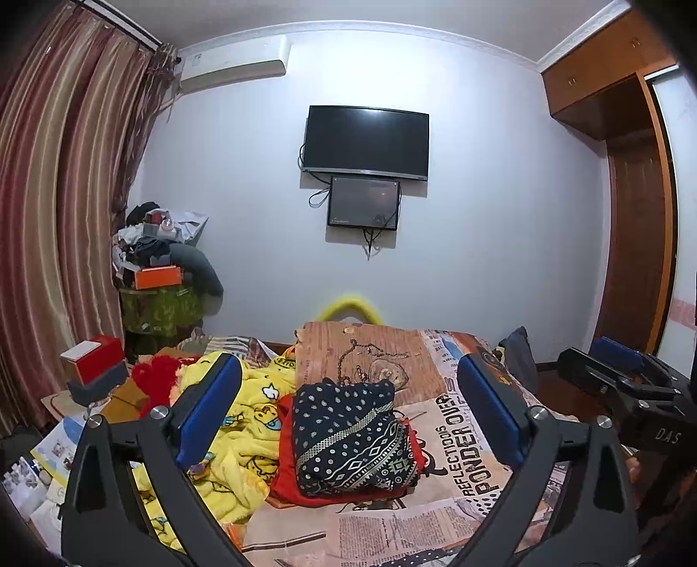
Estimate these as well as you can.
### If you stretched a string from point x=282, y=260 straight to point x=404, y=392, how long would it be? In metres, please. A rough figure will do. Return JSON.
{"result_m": 1.2}

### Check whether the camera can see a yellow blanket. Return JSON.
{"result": true}

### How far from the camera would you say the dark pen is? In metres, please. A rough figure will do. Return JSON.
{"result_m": null}

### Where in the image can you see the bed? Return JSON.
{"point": [462, 441]}

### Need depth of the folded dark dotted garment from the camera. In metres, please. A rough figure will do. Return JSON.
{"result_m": 0.4}

